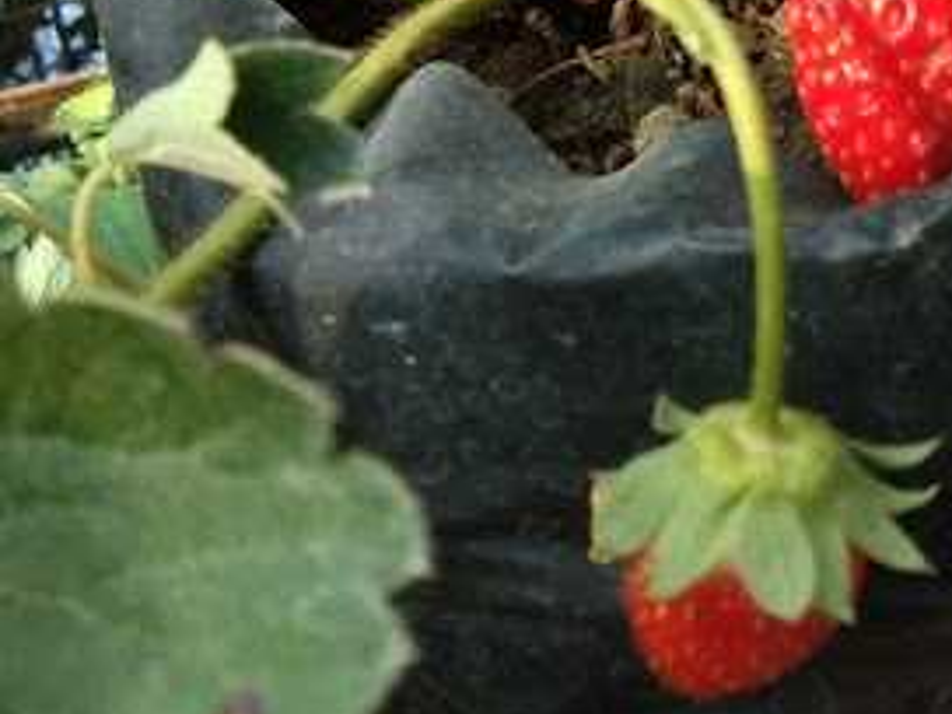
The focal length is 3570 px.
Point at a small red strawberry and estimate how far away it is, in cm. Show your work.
Location: (750, 540)
Edge pixels: (624, 610), (929, 442)
Size in pixels = √((929 − 624)² + (610 − 442)²) = 348 px
Actual size ≈ 3.2 cm
Distance from the camera = focal length × actual size ÷ size in pixels = 3570 × 3.2 ÷ 348 = 32.8 cm
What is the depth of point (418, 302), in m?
0.35
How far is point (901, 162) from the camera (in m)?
0.36
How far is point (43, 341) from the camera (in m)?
0.32
